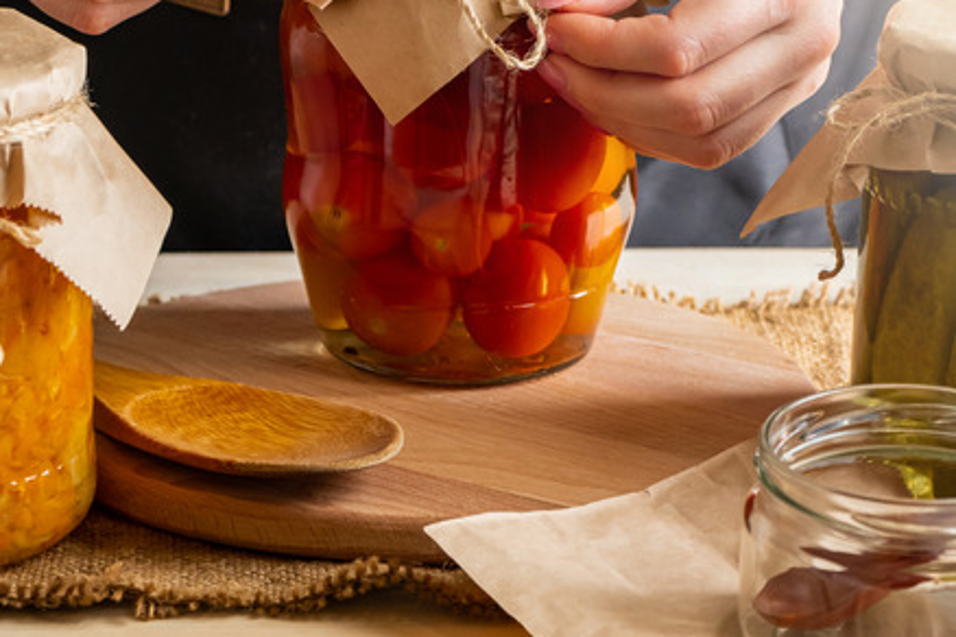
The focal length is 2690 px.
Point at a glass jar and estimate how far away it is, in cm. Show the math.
Location: (450, 217)
Endpoints: (289, 107), (599, 317)
Size in pixels = √((599 - 289)² + (317 - 107)²) = 374 px
Actual size ≈ 11.8 cm
Distance from the camera = focal length · actual size / size in pixels = 2690 · 11.8 / 374 = 84.9 cm
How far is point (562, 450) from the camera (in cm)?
83.0
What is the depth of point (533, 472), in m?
0.814
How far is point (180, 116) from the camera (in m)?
1.124
